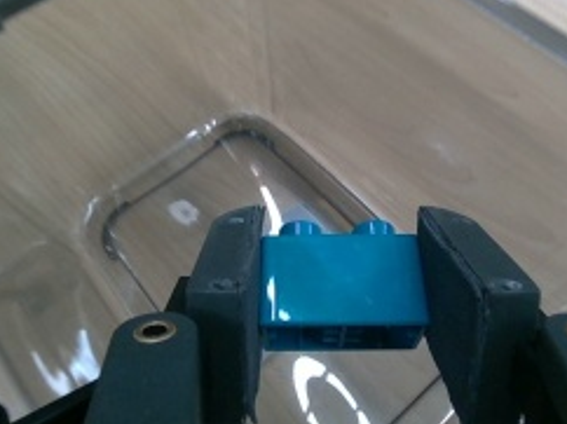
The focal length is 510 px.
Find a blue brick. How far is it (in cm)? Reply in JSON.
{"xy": [343, 291], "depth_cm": 9.8}
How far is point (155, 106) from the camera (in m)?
0.300
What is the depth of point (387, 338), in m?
0.099
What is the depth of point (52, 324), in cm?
24.0
